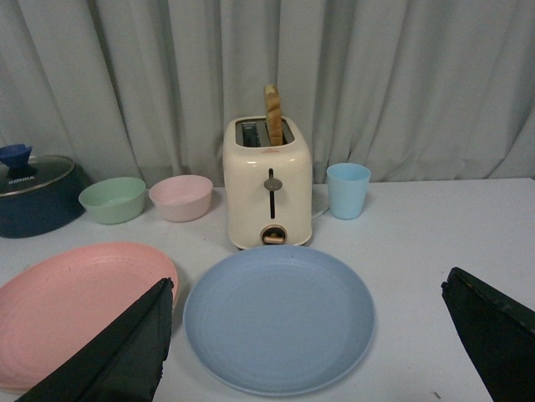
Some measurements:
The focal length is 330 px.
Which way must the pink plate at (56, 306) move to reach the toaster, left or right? right
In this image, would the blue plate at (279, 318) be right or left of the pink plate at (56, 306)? right
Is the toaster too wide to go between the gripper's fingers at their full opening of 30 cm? no
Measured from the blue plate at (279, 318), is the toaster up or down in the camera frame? up
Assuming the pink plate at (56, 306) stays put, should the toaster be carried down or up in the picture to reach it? down
